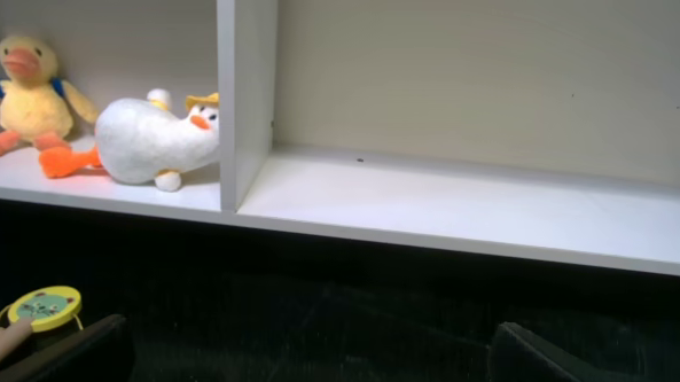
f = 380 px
From the wrist camera, does the yellow plush duck at (32, 95) show up left or right of the gripper?
left

Estimate the left/right move needed to align the gripper with the white duck at (155, 145). In inches, please.
left: 5.7

Could you estimate how far the yellow plush duck at (32, 95) is from the camera in inches? Number only.
15.0

